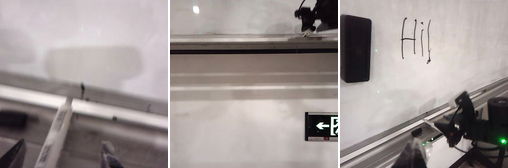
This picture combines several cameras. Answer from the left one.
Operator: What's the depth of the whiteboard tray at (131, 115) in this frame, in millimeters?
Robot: Maybe 156mm.
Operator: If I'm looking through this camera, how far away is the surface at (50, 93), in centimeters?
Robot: Roughly 15.7cm from the viewpoint.
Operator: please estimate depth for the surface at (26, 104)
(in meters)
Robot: The surface at (26, 104) sits about 0.166m away.
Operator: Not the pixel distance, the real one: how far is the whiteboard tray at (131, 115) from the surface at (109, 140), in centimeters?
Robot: 3.2cm
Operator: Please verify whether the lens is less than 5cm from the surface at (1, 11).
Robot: No
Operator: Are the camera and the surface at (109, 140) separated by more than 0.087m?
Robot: Yes
